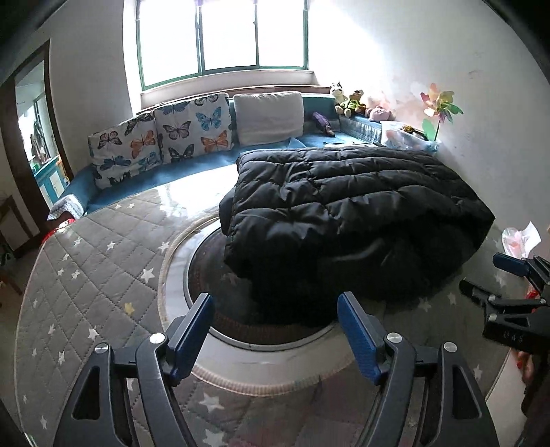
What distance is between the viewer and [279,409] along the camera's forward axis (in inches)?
6.23

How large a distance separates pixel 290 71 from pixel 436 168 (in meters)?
2.833

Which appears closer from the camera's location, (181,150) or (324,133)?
(181,150)

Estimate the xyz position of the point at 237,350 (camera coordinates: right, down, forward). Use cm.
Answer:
(-4.0, 13.1, 21.6)

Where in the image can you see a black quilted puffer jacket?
[347,213]

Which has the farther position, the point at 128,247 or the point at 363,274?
the point at 128,247

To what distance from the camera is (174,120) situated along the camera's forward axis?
1427 millimetres

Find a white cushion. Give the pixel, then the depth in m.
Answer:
(268, 117), 1.676 m

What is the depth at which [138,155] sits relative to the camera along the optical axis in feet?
4.638

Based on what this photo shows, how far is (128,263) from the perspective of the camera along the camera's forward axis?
1.024 ft

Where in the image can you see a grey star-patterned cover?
(86, 275)

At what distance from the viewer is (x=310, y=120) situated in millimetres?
1942

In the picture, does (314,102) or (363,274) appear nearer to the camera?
(363,274)

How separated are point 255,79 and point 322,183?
2.662 metres

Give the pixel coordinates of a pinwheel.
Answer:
[440,110]

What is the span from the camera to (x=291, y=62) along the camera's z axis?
229.0cm

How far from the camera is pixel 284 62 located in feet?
7.418

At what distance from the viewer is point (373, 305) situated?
0.788ft

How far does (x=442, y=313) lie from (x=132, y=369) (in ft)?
1.096

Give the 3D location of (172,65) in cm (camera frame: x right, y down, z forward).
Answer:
(-122.2, -206.0, 173.1)

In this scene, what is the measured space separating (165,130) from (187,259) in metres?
1.619
